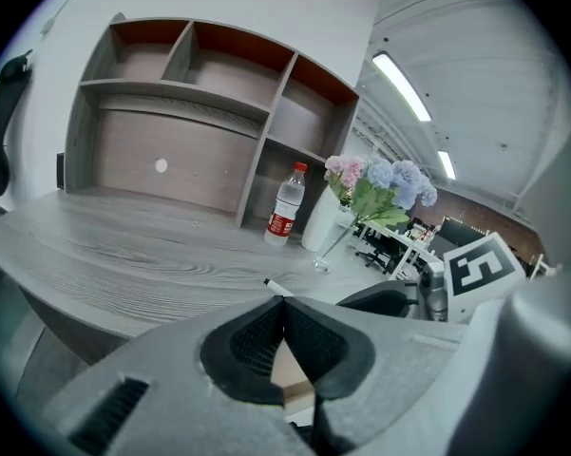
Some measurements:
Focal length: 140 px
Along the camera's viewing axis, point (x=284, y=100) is 400 mm out.
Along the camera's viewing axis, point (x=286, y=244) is 421 mm out.
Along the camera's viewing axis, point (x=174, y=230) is 279 mm out.
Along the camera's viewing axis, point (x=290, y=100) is 405 mm out.
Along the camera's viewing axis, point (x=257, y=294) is 217 mm out.
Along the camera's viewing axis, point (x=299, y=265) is 342 mm out.
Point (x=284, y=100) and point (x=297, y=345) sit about 612 mm from each other.
